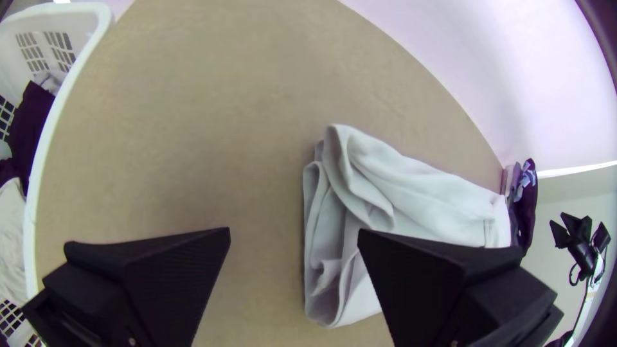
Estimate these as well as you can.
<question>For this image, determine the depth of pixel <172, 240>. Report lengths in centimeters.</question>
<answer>Maybe 6.7 centimeters.</answer>
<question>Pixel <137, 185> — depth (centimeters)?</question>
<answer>12.4 centimeters, roughly.</answer>
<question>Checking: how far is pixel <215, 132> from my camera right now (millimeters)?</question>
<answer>It's 151 millimeters away.</answer>
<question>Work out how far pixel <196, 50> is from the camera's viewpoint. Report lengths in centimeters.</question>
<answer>About 14.9 centimeters from the camera.</answer>
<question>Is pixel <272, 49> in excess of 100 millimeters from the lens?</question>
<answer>yes</answer>
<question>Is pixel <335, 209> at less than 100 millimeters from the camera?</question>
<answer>no</answer>
